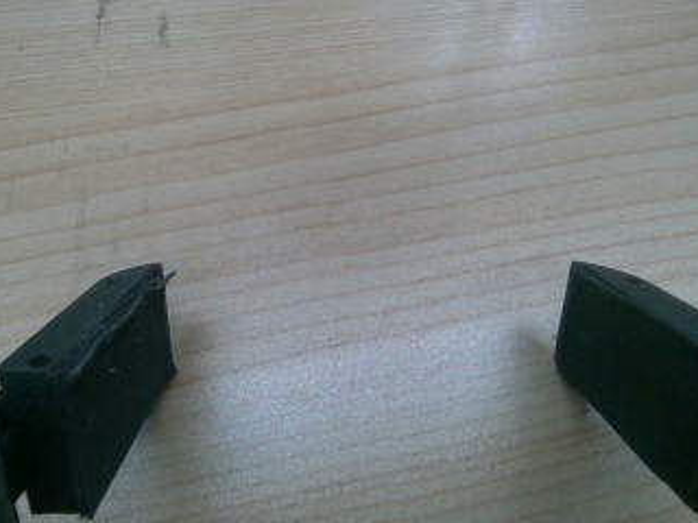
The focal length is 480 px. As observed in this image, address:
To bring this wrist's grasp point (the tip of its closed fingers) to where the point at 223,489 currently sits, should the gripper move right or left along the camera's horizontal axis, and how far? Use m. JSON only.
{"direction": "left", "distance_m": 0.027}

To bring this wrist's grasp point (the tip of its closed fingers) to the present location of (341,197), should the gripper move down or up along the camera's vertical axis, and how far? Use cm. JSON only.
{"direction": "up", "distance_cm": 2.5}

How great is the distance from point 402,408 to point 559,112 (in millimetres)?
100

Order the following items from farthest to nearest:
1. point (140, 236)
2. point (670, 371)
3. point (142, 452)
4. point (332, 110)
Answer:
1. point (332, 110)
2. point (140, 236)
3. point (142, 452)
4. point (670, 371)

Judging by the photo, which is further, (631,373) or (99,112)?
(99,112)

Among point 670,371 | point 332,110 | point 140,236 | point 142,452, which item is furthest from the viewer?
point 332,110

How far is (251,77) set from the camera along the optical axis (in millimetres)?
145

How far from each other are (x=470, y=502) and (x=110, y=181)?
118 mm

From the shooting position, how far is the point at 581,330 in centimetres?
8.8

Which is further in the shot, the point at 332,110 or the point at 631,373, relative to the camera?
the point at 332,110

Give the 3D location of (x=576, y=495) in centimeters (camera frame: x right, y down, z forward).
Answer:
(4.6, 4.7, 9.8)

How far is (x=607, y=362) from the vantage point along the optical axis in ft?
0.271

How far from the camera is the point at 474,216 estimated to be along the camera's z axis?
127 millimetres

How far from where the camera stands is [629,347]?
0.077m

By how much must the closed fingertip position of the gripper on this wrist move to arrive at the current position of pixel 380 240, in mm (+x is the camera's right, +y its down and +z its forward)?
(7, -13, 8)

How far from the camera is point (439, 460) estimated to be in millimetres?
100

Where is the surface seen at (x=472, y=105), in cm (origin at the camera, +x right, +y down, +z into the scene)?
(3.6, -4.7, 14.4)

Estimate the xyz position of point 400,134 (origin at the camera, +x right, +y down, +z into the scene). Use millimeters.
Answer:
(14, -37, 138)

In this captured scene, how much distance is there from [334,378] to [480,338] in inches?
1.39

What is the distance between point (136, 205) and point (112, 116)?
0.112 ft

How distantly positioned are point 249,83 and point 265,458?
10.7 centimetres

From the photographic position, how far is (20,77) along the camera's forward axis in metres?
0.141

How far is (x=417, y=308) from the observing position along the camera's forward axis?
115 mm

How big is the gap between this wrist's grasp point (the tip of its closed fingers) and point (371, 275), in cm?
0.7

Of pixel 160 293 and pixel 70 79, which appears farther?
pixel 70 79

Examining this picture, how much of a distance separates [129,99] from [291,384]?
10.0 centimetres

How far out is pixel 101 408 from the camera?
0.064m
